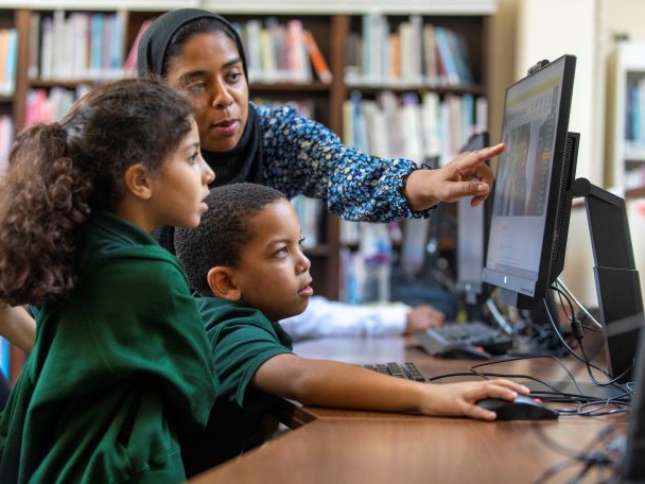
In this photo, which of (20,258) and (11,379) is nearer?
(20,258)

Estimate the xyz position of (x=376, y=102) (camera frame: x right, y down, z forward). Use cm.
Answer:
(25, -66, 398)

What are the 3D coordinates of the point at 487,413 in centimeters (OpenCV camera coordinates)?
(20, 21, 104)

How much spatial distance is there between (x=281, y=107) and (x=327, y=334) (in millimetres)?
779

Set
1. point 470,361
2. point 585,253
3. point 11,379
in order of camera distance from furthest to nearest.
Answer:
point 11,379 > point 585,253 > point 470,361

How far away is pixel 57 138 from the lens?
1.15 m

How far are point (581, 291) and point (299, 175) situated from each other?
0.85 metres

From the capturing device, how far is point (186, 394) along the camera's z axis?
106cm

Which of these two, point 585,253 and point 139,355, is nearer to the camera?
point 139,355

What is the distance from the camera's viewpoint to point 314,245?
385 centimetres

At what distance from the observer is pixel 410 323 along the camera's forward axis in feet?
8.12

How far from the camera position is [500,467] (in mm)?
811

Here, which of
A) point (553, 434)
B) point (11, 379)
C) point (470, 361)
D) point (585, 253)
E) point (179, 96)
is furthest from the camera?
point (11, 379)

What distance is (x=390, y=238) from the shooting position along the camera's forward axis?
386cm

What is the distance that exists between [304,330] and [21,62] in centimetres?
217

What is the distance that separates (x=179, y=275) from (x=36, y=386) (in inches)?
9.0

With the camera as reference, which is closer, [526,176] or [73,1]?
[526,176]

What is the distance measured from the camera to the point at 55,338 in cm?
107

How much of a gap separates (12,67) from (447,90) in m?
2.00

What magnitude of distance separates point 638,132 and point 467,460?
3.45 meters

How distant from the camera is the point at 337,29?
3.85 meters

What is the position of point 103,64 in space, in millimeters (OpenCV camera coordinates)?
(-1008, -817, 3862)

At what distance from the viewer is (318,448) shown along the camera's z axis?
88cm
